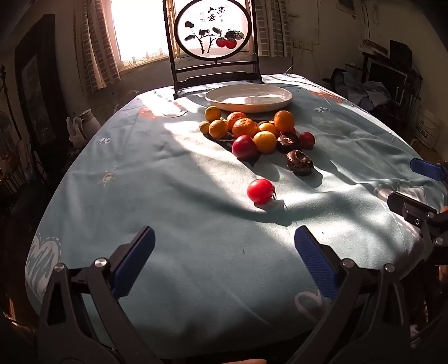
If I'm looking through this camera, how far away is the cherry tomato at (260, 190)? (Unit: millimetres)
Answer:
The depth is 195 millimetres.
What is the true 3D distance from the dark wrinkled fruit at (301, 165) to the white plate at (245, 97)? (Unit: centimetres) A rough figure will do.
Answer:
Close to 37 centimetres.
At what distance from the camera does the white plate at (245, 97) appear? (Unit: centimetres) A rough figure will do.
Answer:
The camera is 50 centimetres from the white plate at (245, 97).
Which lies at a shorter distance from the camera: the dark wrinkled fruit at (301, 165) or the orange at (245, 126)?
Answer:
That's the dark wrinkled fruit.
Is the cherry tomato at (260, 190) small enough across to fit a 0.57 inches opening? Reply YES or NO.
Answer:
NO.
